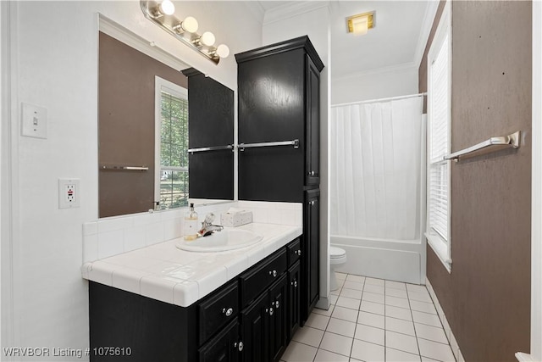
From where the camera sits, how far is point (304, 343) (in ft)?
5.90

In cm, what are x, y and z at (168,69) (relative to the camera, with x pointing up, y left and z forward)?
(65, 59, 146)

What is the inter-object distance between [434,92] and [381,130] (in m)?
0.67

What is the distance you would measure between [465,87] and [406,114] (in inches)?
58.2

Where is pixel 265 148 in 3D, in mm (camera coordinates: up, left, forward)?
(252, 43, 1971)

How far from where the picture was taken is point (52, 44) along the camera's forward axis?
0.93 meters

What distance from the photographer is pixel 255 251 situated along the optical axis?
1214 millimetres

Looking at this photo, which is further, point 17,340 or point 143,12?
point 143,12

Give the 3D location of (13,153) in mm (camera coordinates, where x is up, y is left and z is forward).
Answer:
(91, 843, 823)

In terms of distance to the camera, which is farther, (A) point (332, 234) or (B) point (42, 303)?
(A) point (332, 234)

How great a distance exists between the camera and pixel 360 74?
3.56 meters

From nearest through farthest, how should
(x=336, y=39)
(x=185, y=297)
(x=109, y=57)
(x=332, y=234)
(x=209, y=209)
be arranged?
(x=185, y=297) < (x=109, y=57) < (x=209, y=209) < (x=336, y=39) < (x=332, y=234)

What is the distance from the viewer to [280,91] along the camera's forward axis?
191 centimetres

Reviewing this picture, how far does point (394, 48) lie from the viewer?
2.95 m

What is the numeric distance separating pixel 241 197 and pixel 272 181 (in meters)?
0.31

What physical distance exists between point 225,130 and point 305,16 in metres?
1.25

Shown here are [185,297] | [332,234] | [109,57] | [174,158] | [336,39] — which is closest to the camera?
[185,297]

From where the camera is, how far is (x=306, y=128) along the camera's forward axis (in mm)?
1865

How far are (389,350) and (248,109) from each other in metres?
2.02

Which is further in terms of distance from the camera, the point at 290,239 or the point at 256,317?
the point at 290,239

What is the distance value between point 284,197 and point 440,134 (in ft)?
5.19

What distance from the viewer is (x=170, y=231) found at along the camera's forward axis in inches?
56.7

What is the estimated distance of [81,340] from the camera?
1.04m
